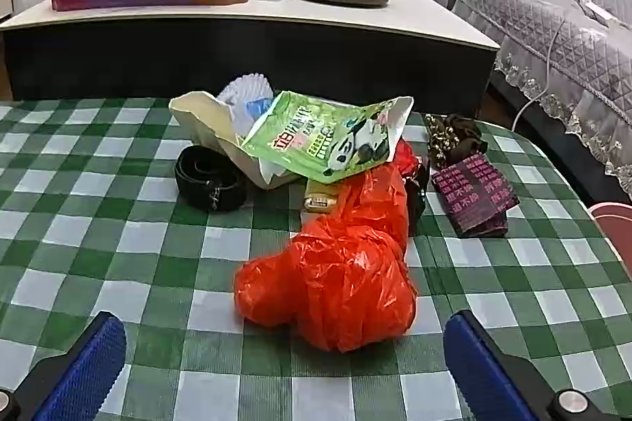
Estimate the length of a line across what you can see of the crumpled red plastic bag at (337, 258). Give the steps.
True size ≈ 9.5 cm
Edges: (240, 269), (405, 252)
Size in the image = sqrt((405 - 240)^2 + (269 - 252)^2) = 166 px
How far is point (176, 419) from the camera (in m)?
0.18
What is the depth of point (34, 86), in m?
0.43
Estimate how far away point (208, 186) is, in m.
0.30
